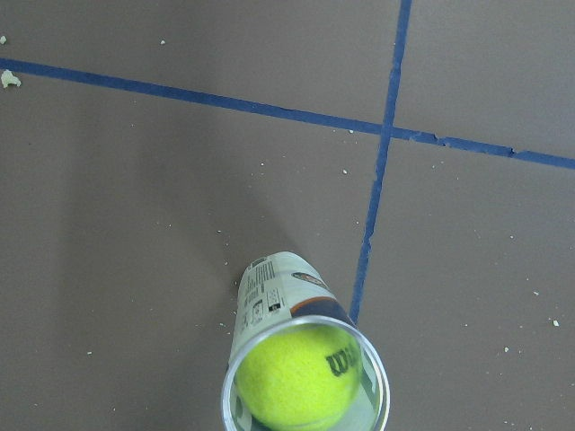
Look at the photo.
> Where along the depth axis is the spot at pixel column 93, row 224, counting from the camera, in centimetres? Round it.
Looks like 38 cm.
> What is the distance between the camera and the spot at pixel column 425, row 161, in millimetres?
About 397 mm from the camera.
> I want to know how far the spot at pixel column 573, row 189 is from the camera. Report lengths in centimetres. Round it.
That's 41 cm.
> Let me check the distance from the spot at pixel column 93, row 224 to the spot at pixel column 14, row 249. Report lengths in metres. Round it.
Estimated: 0.07 m.
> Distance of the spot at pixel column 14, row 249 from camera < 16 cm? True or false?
False
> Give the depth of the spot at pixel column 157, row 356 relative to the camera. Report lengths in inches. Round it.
It's about 16 in away.
